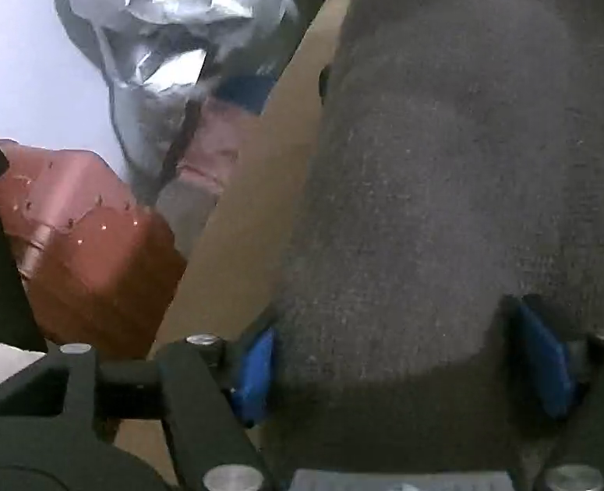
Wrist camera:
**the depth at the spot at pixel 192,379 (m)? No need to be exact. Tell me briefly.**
Approximately 0.10 m.

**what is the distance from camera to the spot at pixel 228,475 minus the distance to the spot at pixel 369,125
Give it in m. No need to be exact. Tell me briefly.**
Around -0.10 m, I think.

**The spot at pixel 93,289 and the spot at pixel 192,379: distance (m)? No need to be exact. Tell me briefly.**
0.30 m

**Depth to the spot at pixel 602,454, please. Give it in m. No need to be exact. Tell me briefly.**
Around 0.07 m.

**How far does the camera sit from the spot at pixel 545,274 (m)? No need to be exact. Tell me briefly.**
It's 0.14 m away.

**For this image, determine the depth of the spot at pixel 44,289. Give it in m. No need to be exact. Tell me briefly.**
Approximately 0.34 m.

